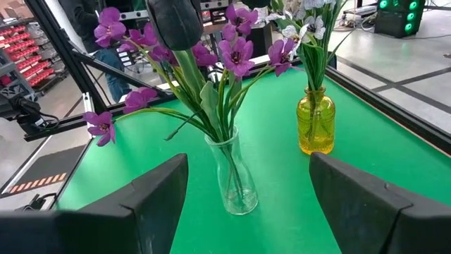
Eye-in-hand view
Input: how far left-right is the yellow vase near <315, 125> relative to the hand
[cm]
Output: right 14.9 cm
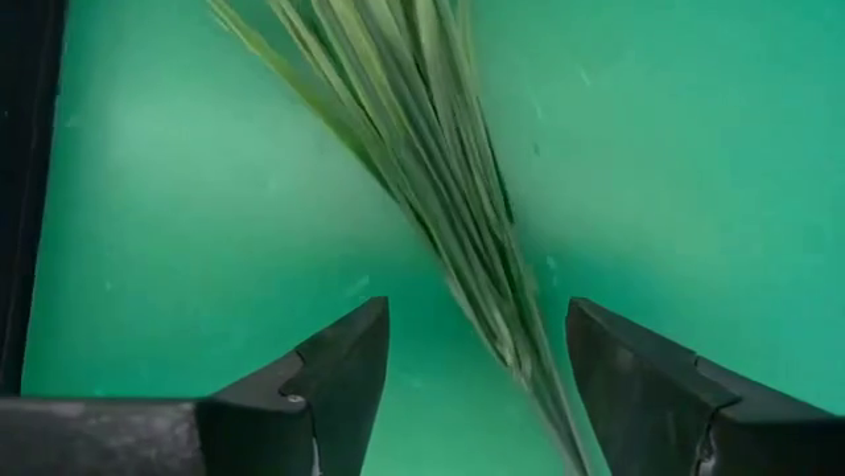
Input: how far left-right is the green stems near <436, 198> relative to the hand
[cm]
Output: left 0.7 cm
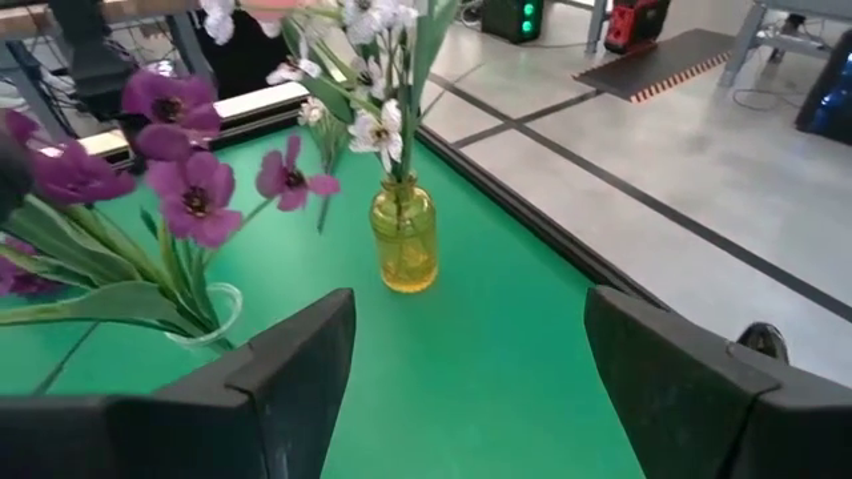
Input: how far left-right is the yellow vase near <404, 240> relative to the hand
[cm]
Output: left 3.1 cm
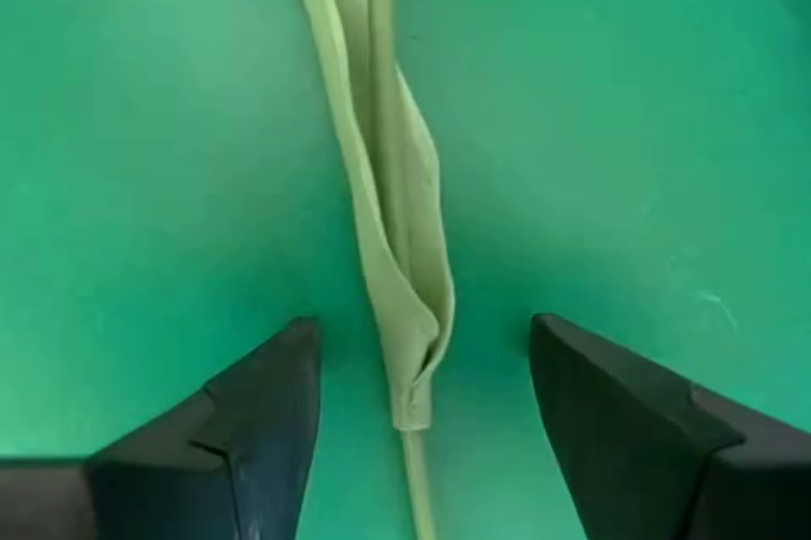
Input: how far left-right is the loose green stem near <401, 256> relative to the hand
[cm]
Output: left 0.4 cm
